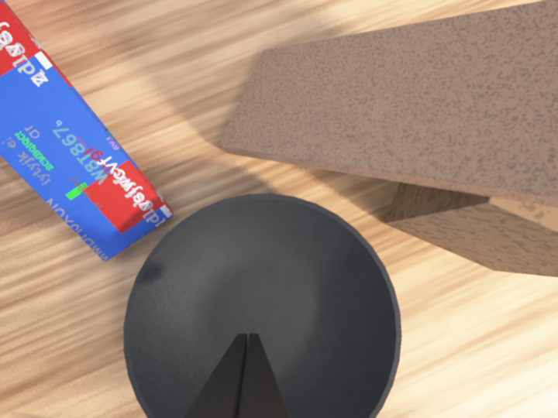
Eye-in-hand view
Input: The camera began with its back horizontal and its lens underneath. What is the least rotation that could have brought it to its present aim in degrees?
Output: 6
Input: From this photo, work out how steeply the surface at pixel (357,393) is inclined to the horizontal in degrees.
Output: 52
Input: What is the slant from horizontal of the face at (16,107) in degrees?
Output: 28
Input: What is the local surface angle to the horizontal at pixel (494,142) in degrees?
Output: 47
